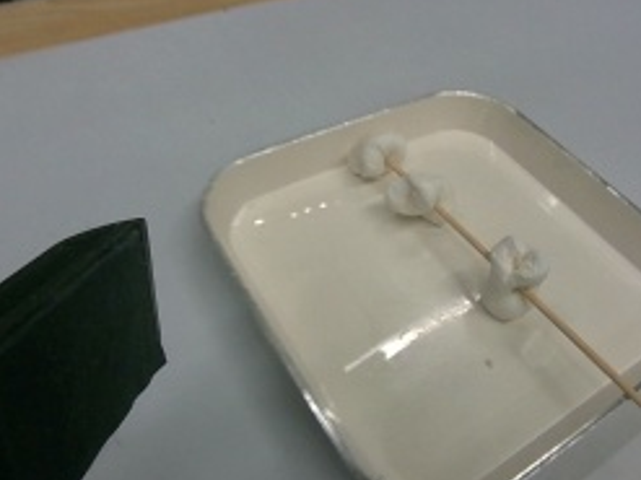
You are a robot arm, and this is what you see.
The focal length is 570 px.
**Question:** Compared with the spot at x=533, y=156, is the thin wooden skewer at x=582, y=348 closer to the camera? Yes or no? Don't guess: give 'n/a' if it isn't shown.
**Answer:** yes

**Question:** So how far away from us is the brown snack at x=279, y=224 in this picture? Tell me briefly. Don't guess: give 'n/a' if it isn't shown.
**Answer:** n/a

